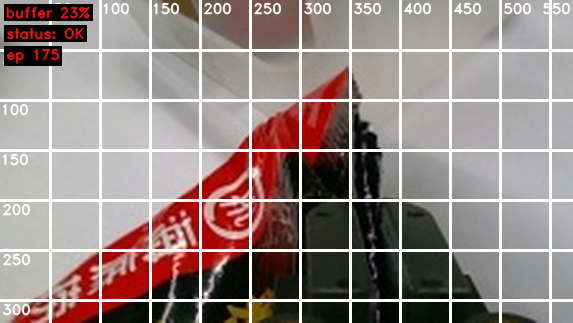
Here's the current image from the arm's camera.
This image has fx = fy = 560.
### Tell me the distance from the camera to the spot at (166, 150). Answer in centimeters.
The camera is 28.8 centimetres from the spot at (166, 150).

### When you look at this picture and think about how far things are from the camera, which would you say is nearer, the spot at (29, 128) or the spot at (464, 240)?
The spot at (464, 240), by the look of it.

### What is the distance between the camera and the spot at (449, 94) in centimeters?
Roughly 24.2 centimetres.

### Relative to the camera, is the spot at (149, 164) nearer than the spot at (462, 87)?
No.

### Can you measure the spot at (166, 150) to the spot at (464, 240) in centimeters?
Roughly 16.2 centimetres in a straight line.

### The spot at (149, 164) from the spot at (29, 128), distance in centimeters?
roughly 11.7 centimetres

